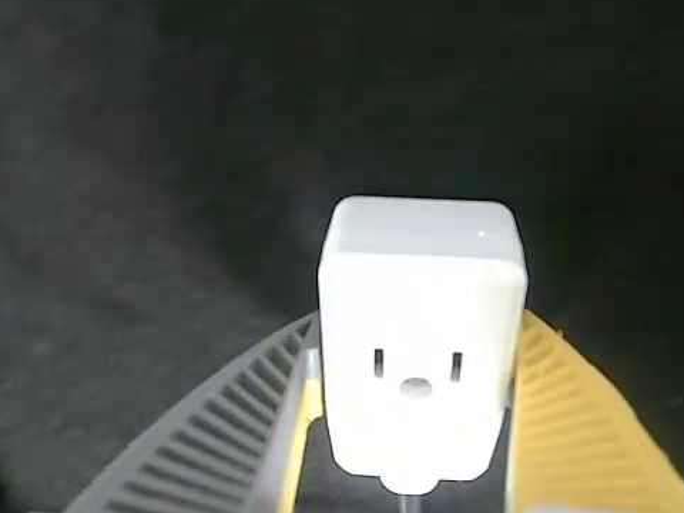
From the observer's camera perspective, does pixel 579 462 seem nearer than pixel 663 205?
Yes

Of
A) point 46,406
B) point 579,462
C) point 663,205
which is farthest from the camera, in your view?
point 46,406

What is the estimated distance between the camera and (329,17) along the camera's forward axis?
3.68 inches

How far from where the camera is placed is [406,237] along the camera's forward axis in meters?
0.097

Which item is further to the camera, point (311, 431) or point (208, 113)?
point (311, 431)

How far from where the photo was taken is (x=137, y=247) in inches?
4.56

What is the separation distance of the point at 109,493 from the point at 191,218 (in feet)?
0.153

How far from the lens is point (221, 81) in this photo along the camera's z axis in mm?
99

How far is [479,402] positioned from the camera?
10.7 centimetres

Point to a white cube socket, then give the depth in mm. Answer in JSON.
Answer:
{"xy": [422, 328], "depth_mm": 99}

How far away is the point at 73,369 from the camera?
13.2 centimetres

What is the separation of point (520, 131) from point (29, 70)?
0.249 ft

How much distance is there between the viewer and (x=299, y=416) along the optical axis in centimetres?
10.4

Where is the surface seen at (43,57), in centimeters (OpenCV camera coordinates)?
(-4.4, -2.9, 9.7)

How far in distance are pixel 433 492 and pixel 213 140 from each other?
0.097 m

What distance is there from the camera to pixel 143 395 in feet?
0.444

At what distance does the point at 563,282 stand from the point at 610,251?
0.033 feet

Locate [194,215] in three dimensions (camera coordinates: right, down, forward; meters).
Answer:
(-0.025, -0.007, 0.112)
